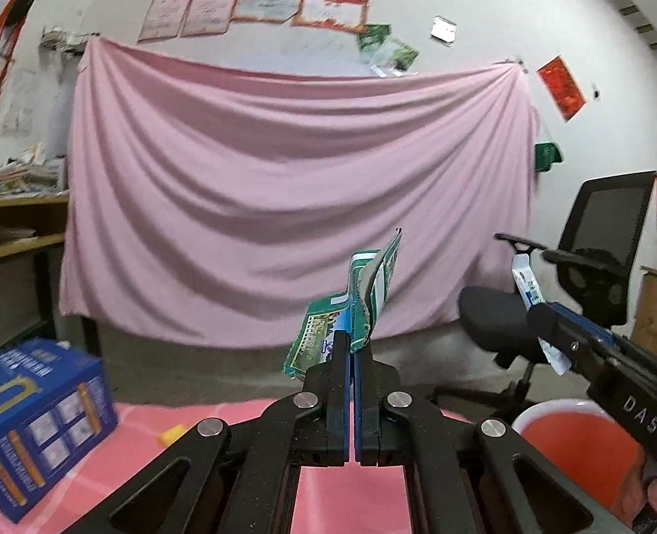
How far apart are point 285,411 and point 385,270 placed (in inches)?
3.18

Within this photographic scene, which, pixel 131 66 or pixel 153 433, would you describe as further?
pixel 131 66

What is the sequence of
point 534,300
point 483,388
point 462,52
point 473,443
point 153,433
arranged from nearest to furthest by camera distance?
1. point 473,443
2. point 534,300
3. point 153,433
4. point 462,52
5. point 483,388

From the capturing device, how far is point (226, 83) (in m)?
0.838

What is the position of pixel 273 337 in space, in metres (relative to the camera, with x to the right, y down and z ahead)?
(-0.186, 0.236, 0.999)

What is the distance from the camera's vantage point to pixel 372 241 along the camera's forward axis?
39.96 inches

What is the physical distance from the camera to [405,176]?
3.210ft

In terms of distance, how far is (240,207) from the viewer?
0.910 m

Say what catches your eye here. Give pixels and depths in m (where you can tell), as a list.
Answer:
- torn green box (345,319): 0.127 m
- pink tablecloth (345,512): 0.185 m
- blue carton (32,423)

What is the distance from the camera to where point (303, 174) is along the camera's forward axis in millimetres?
952

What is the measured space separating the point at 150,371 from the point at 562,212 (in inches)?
79.64

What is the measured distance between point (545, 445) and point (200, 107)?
121.9 cm

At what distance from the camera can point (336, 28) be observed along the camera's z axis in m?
0.892

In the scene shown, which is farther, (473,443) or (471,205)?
(471,205)

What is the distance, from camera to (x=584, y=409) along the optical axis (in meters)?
0.318

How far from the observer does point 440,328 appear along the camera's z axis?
1165 millimetres

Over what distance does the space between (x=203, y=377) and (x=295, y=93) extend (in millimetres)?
1106

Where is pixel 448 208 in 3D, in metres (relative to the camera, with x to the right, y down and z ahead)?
(0.430, -0.210, 1.025)
